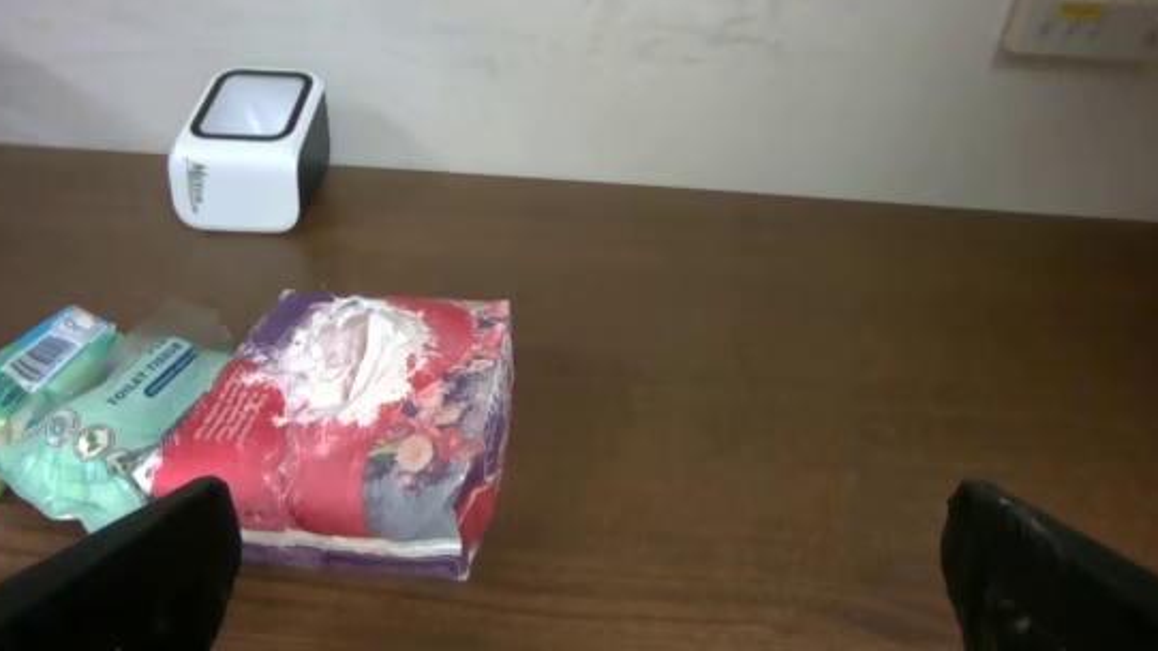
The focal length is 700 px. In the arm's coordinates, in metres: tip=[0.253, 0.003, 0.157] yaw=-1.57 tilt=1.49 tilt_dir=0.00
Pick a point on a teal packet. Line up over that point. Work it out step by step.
Teal packet: pixel (69, 465)
Going straight down, the gripper lands: below the picture
Offset right in the picture ≈ -0.186 m
Offset up in the picture ≈ 0.121 m
Picture right, in the arm's axes = (cos(yaw), sin(yaw)) = (cos(-1.57), sin(-1.57)) = (0.001, -1.000)
Picture up, in the arm's axes = (-sin(yaw), cos(yaw)) = (1.000, 0.001)
Move = offset right × picture right + offset up × picture up = -0.186 × (0.001, -1.000) + 0.121 × (1.000, 0.001) = (0.121, 0.186) m
Target = tip + move = (0.253, 0.003) + (0.121, 0.186) = (0.374, 0.189) m
Length of the move = √(0.121² + 0.186²) = 0.222 m
Lined up already (within 0.02 m)? 0.222 ≥ 0.02, so no
